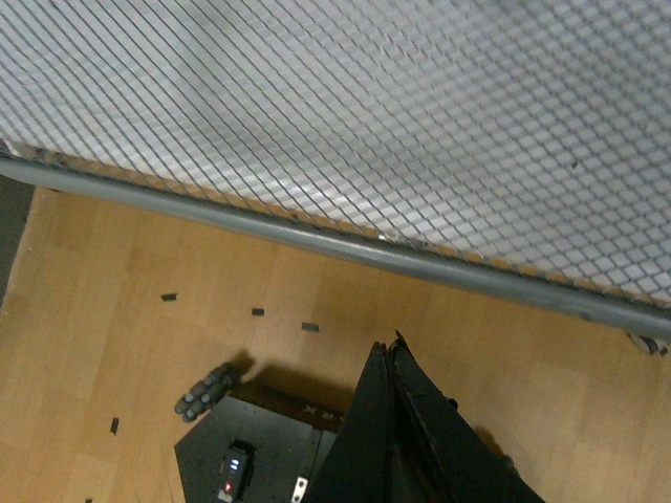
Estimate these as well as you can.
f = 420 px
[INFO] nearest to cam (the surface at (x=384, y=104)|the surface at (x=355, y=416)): surface at (x=355, y=416)
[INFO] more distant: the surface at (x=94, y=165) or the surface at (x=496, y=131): surface at (x=94, y=165)
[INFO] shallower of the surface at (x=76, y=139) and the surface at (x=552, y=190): surface at (x=552, y=190)
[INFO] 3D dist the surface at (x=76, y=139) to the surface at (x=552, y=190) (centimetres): 22
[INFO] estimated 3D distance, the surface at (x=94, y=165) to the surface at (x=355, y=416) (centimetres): 20
